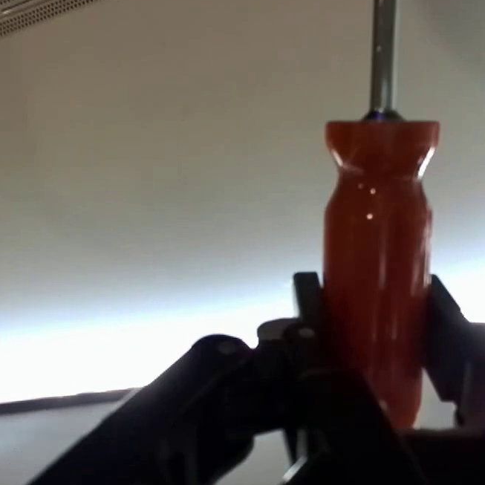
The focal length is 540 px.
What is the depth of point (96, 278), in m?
0.56
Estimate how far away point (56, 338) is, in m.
0.61
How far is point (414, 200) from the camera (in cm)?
14.1
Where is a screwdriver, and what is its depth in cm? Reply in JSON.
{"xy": [379, 215], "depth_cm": 13.9}
